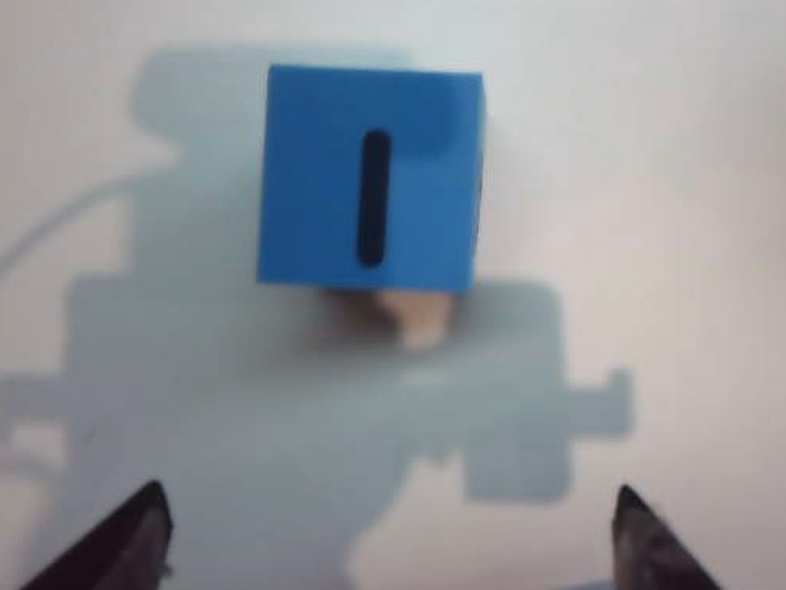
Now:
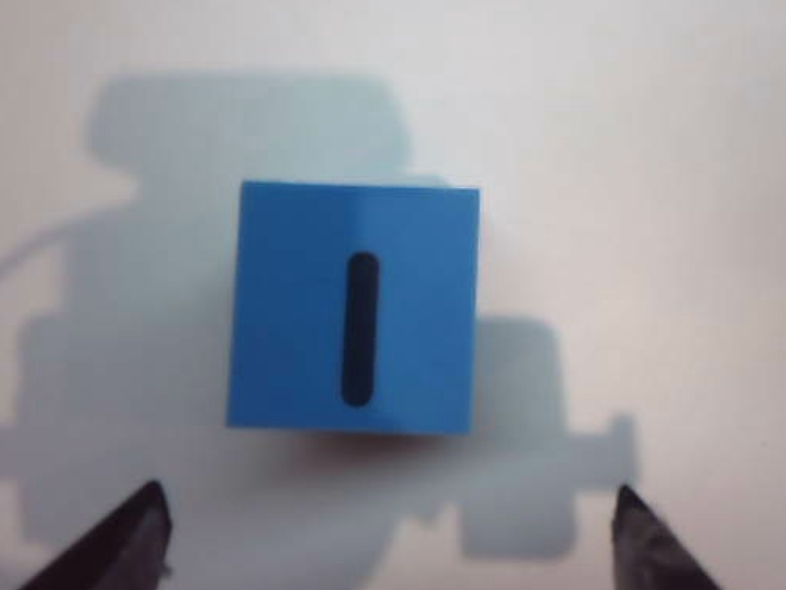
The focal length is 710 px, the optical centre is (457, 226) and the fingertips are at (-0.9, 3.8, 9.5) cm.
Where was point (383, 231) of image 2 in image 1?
[395, 111]
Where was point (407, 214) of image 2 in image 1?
[416, 95]
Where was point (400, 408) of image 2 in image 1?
[409, 268]
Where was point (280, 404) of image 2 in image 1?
[303, 261]
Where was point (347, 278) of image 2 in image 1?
[362, 153]
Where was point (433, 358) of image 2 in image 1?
[439, 224]
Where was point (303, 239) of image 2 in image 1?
[324, 118]
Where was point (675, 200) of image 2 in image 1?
[673, 104]
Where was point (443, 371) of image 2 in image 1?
[447, 235]
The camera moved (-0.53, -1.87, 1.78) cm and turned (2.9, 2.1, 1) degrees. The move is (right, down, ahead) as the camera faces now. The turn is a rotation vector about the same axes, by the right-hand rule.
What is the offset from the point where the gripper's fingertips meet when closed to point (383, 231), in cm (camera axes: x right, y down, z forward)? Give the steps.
In image 1: (395, 111)
Lens distortion: small
With the camera's turn undone = (395, 111) rotated by (-2.9, -2.1, -1) degrees = (368, 149)
Parallax in y = 149 - 231 = -82 px
Pixels from centre = 149 - 226 = -77 px
Depth = (focal length * move down - pixels from centre * move ahead) / parallax = (710 * (-1.87) - (-77) * 1.78) / (-82) = (-1327.7 - (-137.06)) / (-82) = -1190.64 / (-82) = 14.5 cm
Right of the camera = (x - centre x) * depth / focal length = (383 - 457) * 14.5 / 710 = -1.5 cm
Down from the camera = (y - centre y) * depth / focal length = (231 - 226) * 14.5 / 710 = 0.1 cm
From the fingertips = (right, down, depth) - fingertips = (-1.5, 0.1, 14.5) - (-0.9, 3.8, 9.5) = (-0.6, -3.7, 5.0) cm
Is that point where the fingertips would close? no
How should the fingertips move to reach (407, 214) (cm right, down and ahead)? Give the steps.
In image 1: (416, 95)
Lens distortion: small
With the camera's turn undone = (416, 95) rotated by (-2.9, -2.1, -1) degrees = (388, 132)
Parallax in y = 132 - 214 = -82 px
Pixels from centre = 132 - 226 = -94 px
Depth = (focal length * move down - pixels from centre * move ahead) / parallax = (710 * (-1.87) - (-94) * 1.78) / (-82) = (-1327.7 - (-167.32)) / (-82) = -1160.38 / (-82) = 14.2 cm
Right of the camera = (x - centre x) * depth / focal length = (407 - 457) * 14.2 / 710 = -1.0 cm
Down from the camera = (y - centre y) * depth / focal length = (214 - 226) * 14.2 / 710 = -0.2 cm
From the fingertips = (right, down, depth) - fingertips = (-1.0, -0.2, 14.2) - (-0.9, 3.8, 9.5) = (-0.1, -4.0, 4.7) cm
Is that point where the fingertips would close? no
